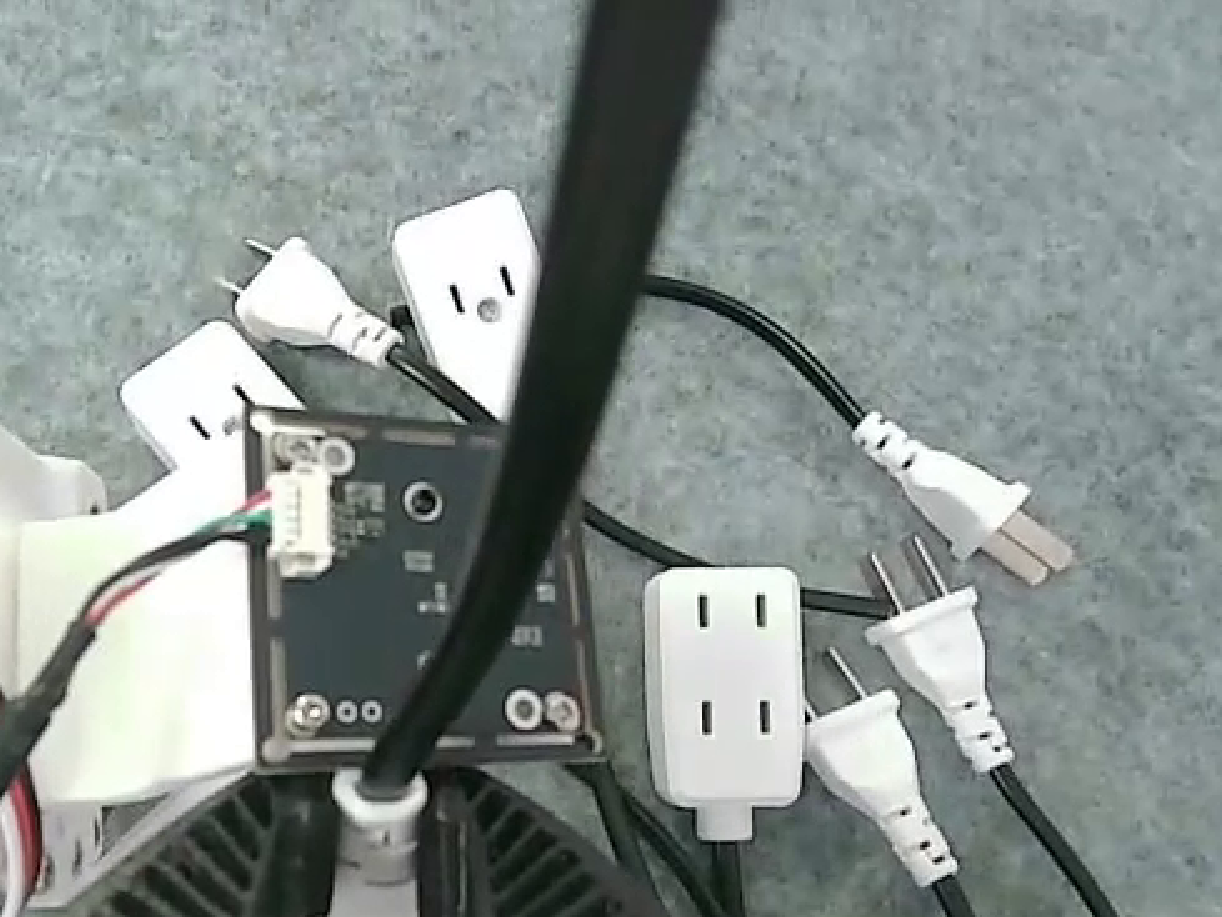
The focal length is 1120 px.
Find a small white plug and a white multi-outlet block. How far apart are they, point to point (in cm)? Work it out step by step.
Small white plug: at (298, 306), depth ≈ 25.5 cm
White multi-outlet block: at (725, 680), depth ≈ 23.2 cm
Offset across the image ≈ 12.3 cm
Depth offset = 25.5 - 23.2 = 2.3 cm
Distance = √(offset across the image² + depth offset²) = √(12.3² + 2.3²) = 12.5 cm
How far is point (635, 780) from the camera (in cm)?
24.7
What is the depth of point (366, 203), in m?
0.28
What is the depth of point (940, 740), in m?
0.25
